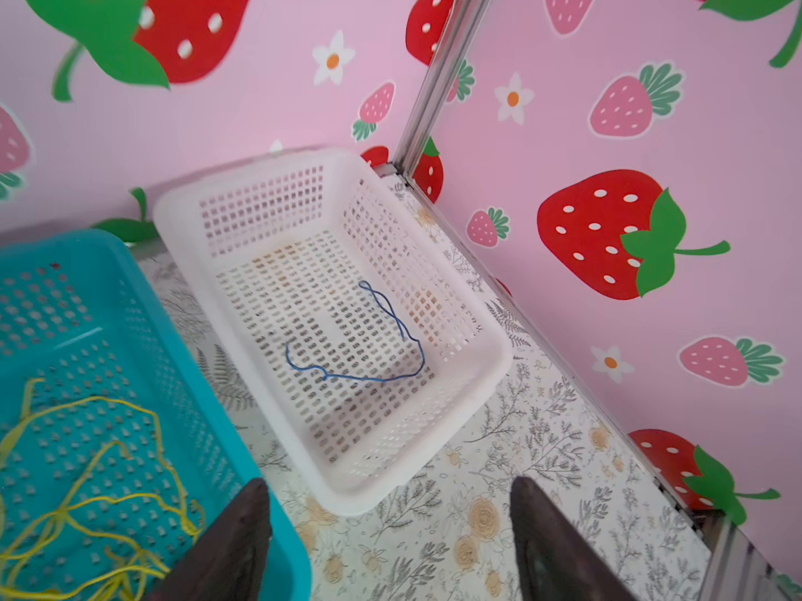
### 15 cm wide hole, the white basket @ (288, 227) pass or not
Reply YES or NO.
NO.

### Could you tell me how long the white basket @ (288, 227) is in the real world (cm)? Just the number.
36.2

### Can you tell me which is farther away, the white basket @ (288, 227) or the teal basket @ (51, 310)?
white basket

